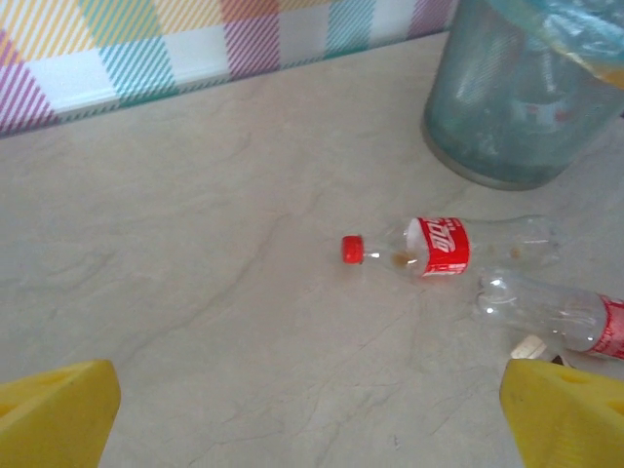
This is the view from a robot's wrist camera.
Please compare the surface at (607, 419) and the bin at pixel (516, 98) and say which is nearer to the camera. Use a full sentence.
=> Looking at the surface at (607, 419) and the bin at pixel (516, 98), what sits nearer the lens is the surface at (607, 419).
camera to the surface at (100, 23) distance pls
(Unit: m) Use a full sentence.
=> From where the picture was taken, the surface at (100, 23) is about 0.484 m away.
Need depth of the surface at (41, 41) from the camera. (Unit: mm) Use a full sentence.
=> Along the camera's viewing axis, the surface at (41, 41) is 470 mm out.
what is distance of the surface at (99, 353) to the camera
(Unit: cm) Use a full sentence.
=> Looking through the camera, the surface at (99, 353) is about 37.2 cm away.
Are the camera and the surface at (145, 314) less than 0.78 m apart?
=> Yes
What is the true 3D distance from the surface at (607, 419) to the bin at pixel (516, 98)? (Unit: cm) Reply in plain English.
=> Straight-line distance, the surface at (607, 419) to the bin at pixel (516, 98): 44.3 cm.
